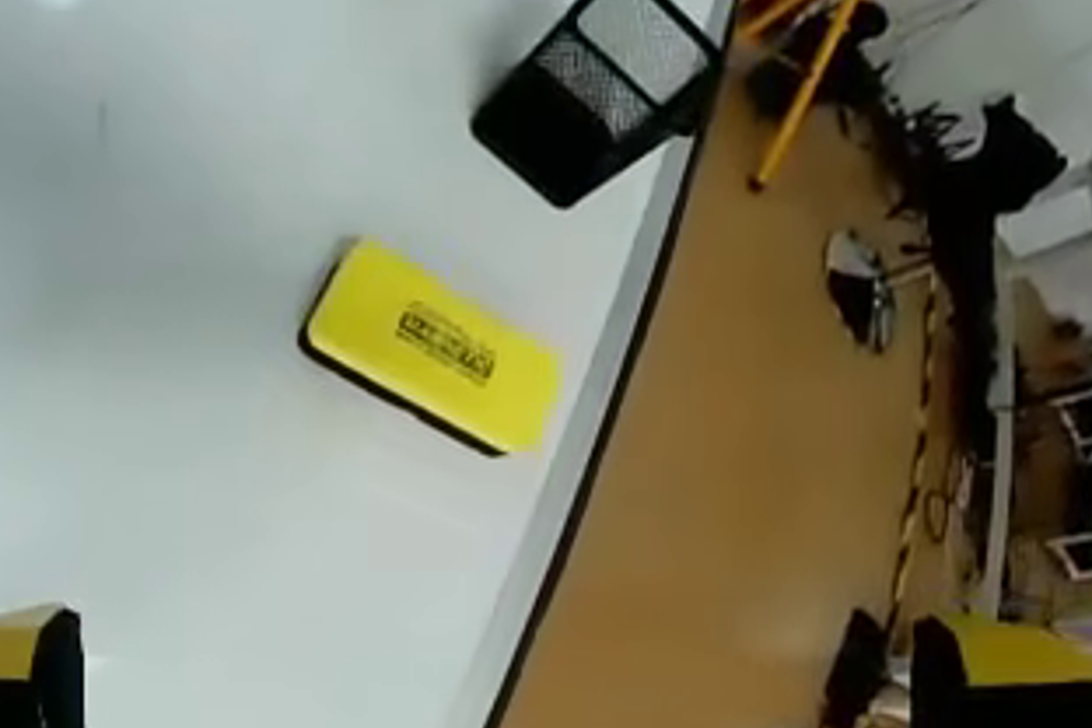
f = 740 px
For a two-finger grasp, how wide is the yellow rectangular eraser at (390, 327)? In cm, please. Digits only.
5
